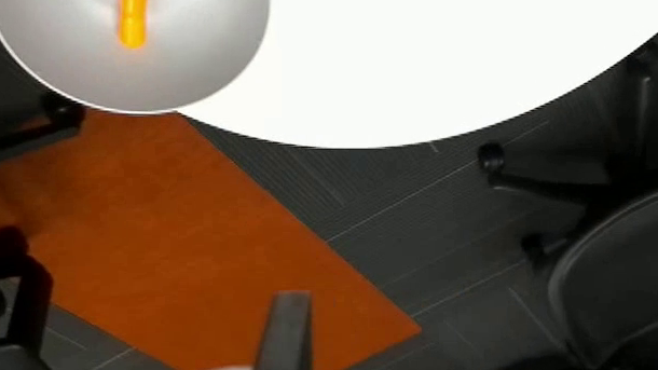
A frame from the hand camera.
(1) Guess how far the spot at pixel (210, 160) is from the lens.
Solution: around 67.4 inches
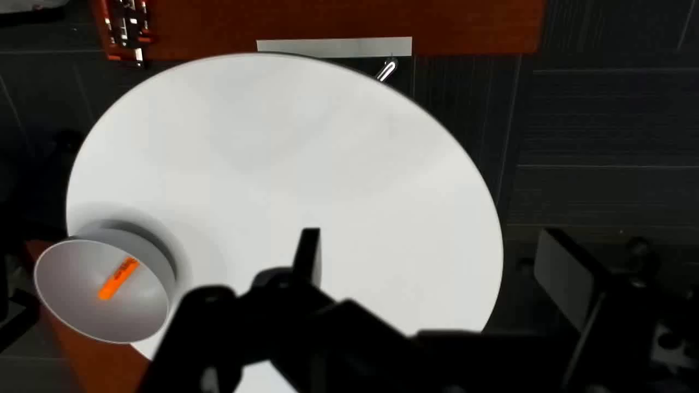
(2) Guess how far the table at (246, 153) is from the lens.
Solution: around 19.0 inches
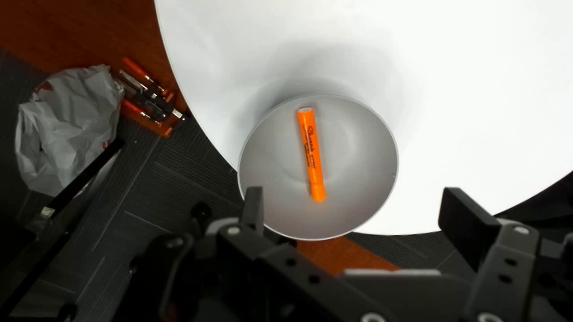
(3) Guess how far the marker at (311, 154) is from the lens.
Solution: around 15.3 inches
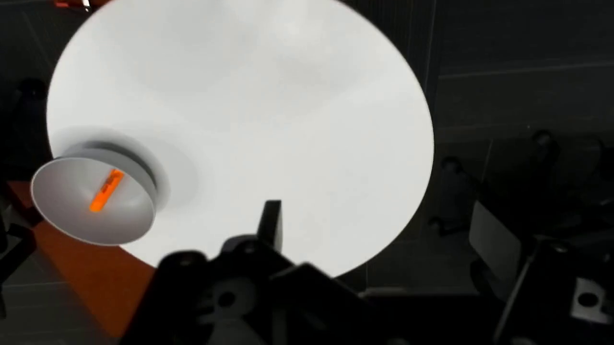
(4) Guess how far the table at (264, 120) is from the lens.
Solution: around 20.7 inches
